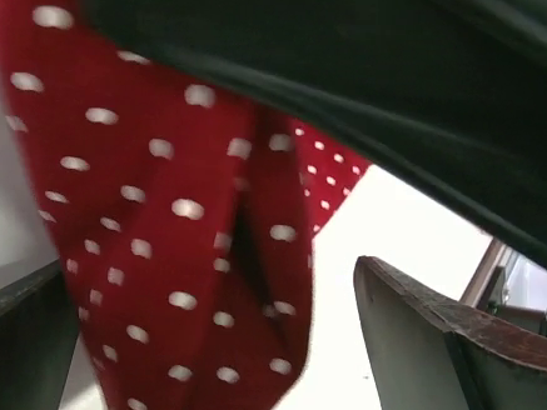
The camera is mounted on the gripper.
Looking through the camera, the spot at 218,5 is about 0.058 meters away.
The photo places the spot at 362,388 at a depth of 0.330 meters.
The photo places the spot at 44,110 at a depth of 0.080 meters.
